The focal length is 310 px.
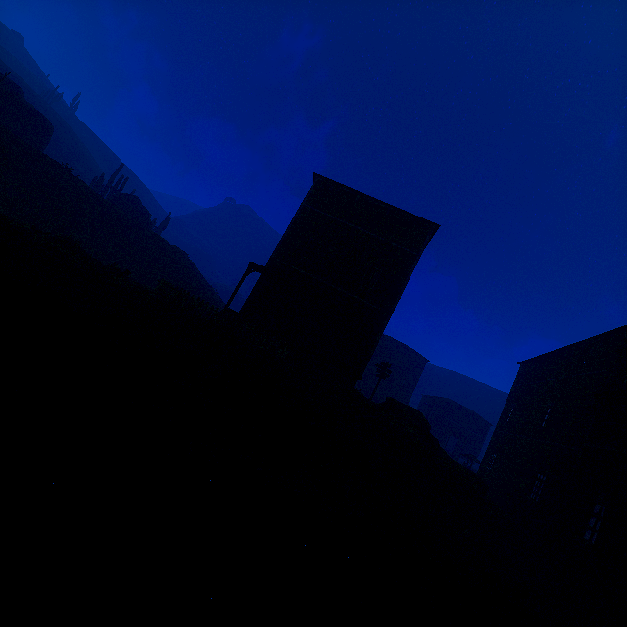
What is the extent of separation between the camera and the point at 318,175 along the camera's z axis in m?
20.0

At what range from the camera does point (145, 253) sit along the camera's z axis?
1191 inches

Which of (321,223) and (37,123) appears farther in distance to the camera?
(37,123)

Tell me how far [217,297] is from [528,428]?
35502 mm

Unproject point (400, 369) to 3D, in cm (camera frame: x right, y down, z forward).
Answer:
(1236, 803, 4469)

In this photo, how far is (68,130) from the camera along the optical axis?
51.5m

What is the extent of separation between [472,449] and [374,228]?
130ft

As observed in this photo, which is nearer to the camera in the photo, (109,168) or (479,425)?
(479,425)

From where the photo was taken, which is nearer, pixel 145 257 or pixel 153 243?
pixel 145 257

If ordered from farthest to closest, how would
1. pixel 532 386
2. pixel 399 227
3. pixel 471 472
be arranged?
1. pixel 532 386
2. pixel 399 227
3. pixel 471 472

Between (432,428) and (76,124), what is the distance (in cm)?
9363

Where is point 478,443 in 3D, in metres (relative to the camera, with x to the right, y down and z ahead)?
(23.38, 18.39, 44.41)

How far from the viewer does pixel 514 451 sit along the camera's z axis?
20547 mm

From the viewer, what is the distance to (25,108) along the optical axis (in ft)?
94.5

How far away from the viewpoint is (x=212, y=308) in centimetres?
1311

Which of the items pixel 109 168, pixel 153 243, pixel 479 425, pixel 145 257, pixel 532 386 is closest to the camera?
pixel 532 386

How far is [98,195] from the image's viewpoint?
28.9 metres

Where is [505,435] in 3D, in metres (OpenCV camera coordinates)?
(14.26, 9.08, 23.34)

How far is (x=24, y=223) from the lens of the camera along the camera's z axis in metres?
15.8

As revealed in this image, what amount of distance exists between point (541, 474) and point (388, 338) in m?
28.9

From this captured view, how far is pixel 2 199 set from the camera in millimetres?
19141

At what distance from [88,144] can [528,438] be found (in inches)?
3773

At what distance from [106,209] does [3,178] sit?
866cm
